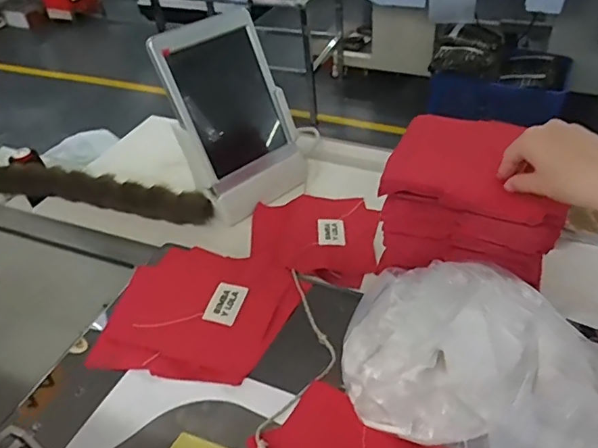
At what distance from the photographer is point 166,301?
0.577m

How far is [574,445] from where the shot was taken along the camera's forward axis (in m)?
0.435

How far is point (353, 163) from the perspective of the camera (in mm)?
788

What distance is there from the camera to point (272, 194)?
718mm

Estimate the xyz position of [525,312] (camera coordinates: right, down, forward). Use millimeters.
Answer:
(220, 86, 472)

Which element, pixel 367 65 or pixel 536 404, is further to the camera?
pixel 367 65

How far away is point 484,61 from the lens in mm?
2137

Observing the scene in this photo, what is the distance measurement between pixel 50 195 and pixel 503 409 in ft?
2.169

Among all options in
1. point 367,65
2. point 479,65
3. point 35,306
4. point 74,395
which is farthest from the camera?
point 367,65

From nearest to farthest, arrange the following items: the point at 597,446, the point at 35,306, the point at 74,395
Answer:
the point at 597,446 → the point at 74,395 → the point at 35,306

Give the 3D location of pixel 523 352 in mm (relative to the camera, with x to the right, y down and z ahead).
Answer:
(214, 123, 463)

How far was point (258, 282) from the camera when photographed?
59.5 cm

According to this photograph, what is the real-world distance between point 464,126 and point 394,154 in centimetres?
12.0

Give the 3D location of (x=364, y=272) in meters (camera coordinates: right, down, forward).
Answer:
(0.082, 0.060, 0.617)

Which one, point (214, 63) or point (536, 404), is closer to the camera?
point (536, 404)

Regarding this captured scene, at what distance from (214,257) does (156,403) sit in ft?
0.642

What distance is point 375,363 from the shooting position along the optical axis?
1.394 feet

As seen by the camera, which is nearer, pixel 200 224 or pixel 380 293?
pixel 380 293

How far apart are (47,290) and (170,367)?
0.708 feet

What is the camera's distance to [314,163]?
2.664 ft

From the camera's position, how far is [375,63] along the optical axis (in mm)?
2740

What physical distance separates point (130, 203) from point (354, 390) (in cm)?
43.0

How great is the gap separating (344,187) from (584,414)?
0.437 metres
